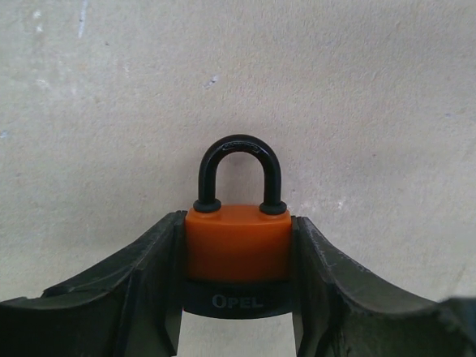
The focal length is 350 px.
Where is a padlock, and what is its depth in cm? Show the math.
Position in the image: (238, 234)
Edge pixels: (237, 318), (239, 135)
Apparent size = √((239 − 237)² + (318 − 135)²) = 183 px
True size ≈ 7.1 cm
Distance = focal length × true size ÷ apparent size = 350 × 7.1 ÷ 183 = 13.6 cm
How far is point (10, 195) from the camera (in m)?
0.15
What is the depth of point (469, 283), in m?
0.20
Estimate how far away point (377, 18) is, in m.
0.16
